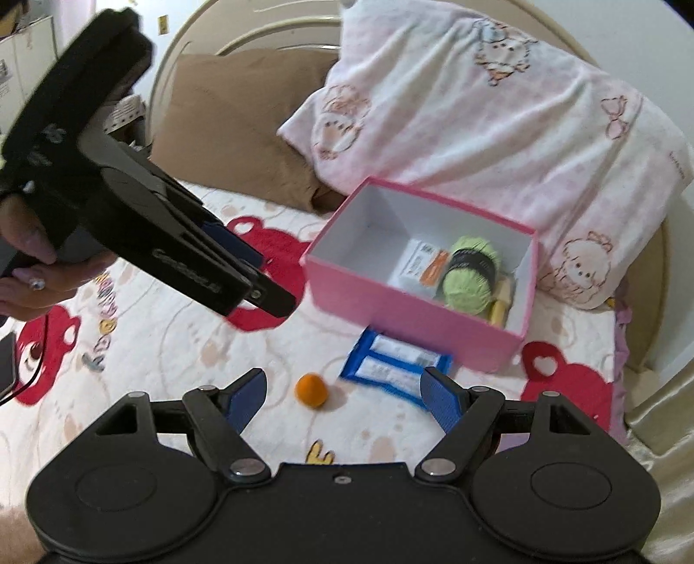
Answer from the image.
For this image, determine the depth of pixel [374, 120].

Approx. 45.7cm.

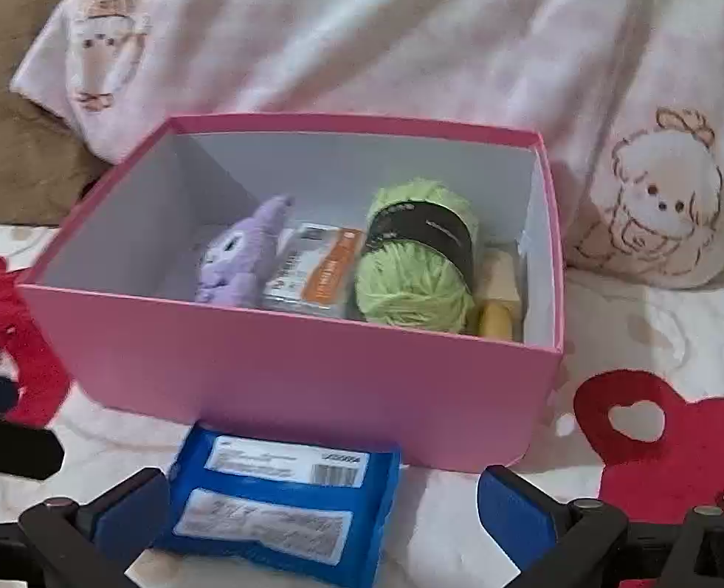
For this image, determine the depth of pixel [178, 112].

Approx. 42.9cm.

